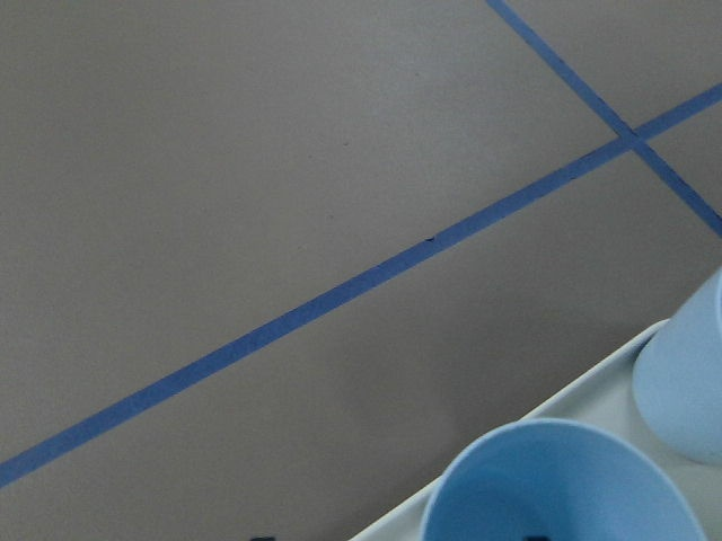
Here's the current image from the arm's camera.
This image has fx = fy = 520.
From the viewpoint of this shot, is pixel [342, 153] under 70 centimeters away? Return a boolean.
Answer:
True
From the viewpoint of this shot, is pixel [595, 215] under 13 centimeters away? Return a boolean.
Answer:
False
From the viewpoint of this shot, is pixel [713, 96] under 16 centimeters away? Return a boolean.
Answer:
False
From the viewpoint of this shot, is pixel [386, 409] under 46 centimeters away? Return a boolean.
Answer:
True
